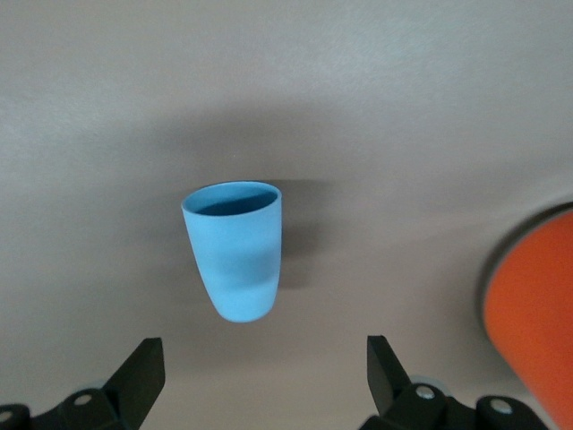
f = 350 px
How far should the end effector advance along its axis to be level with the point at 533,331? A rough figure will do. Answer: Looks like 8 cm.
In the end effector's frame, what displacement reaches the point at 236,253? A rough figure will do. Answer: The point at 236,253 is 3 cm to the left, 2 cm up and 9 cm forward.
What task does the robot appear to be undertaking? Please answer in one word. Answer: Grasping
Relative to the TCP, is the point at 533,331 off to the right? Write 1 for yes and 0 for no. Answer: 1
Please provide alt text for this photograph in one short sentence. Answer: A light blue cup stands on a plain grey surface before two black gripper fingers, with part of an orange object at the right.
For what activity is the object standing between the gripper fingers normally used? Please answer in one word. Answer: Drinking
